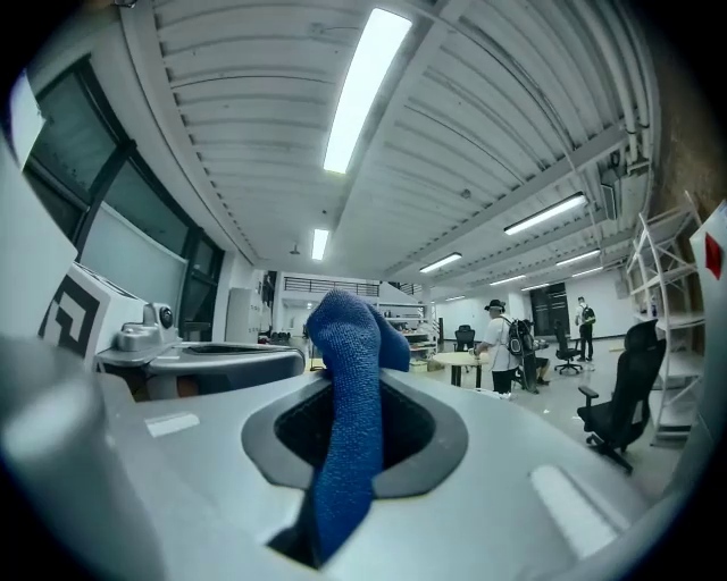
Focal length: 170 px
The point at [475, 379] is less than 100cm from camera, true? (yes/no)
No.
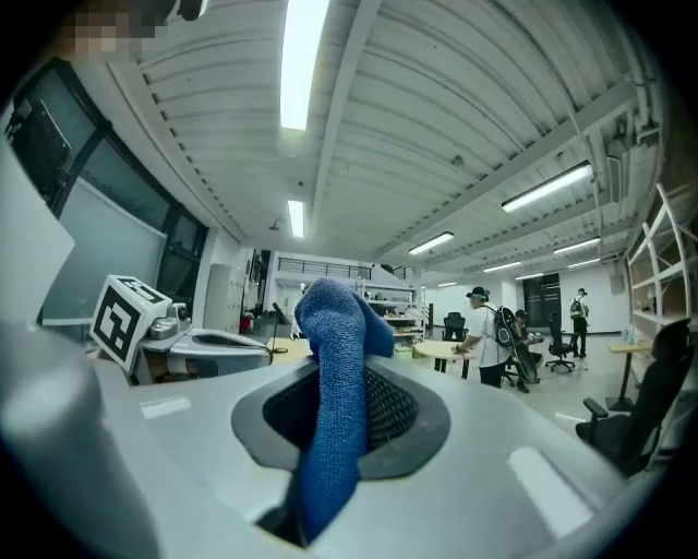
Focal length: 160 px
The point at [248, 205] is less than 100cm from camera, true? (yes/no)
No.
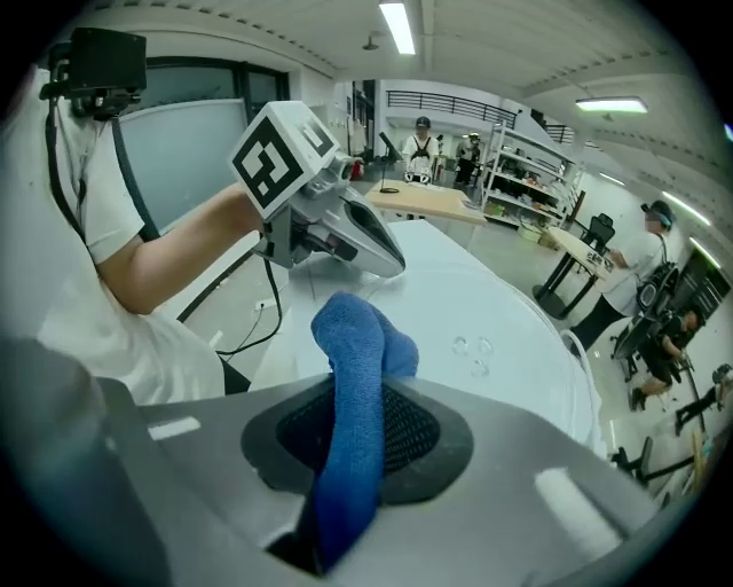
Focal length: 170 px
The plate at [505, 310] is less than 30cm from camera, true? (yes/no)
Yes.
